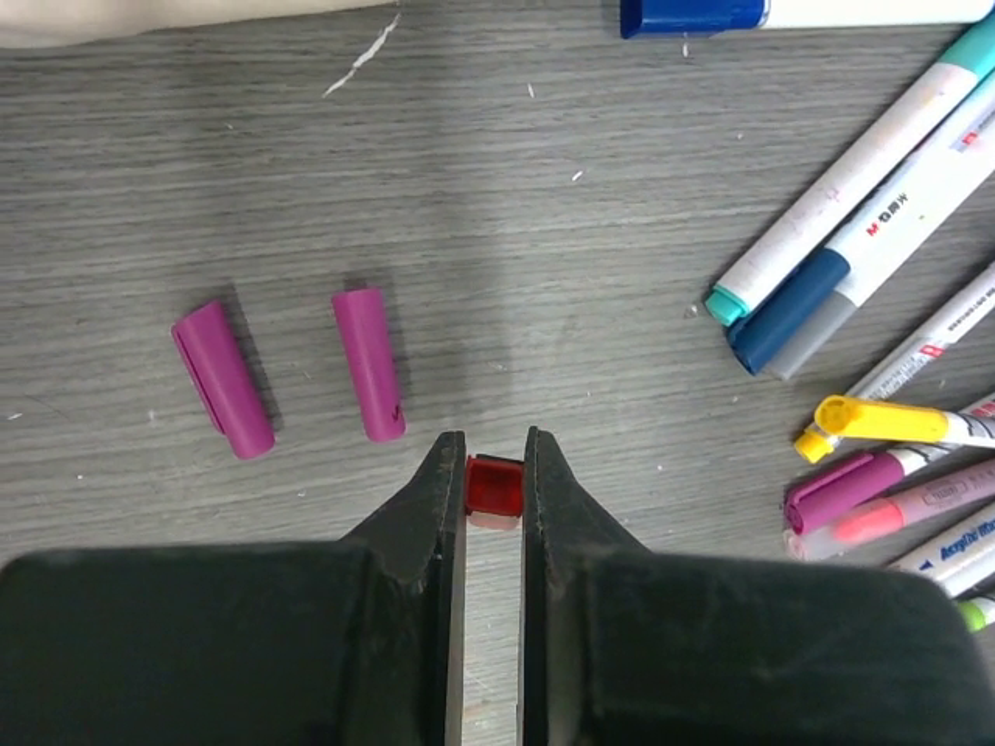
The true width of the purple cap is 0.01 meters.
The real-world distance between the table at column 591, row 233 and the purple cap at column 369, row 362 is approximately 0.07 meters.
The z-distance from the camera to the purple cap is 0.16 meters.
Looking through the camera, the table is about 0.17 meters away.
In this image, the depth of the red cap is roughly 0.14 meters.
